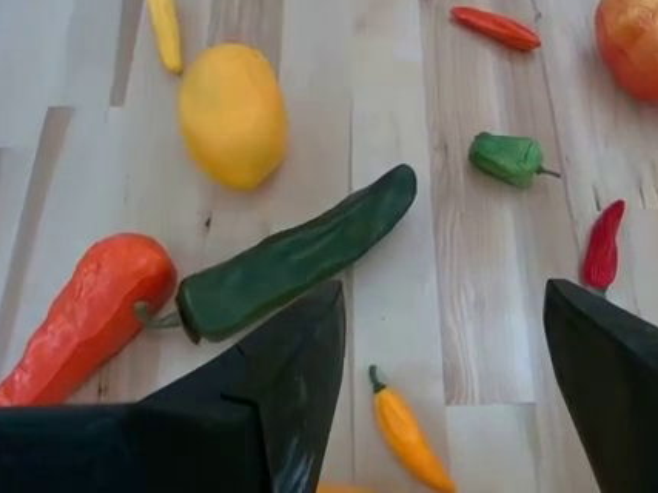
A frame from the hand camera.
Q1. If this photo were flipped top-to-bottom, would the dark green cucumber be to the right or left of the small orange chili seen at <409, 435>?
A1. left

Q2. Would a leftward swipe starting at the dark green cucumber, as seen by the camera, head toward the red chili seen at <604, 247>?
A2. no

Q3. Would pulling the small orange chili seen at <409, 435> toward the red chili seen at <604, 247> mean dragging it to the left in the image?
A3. no

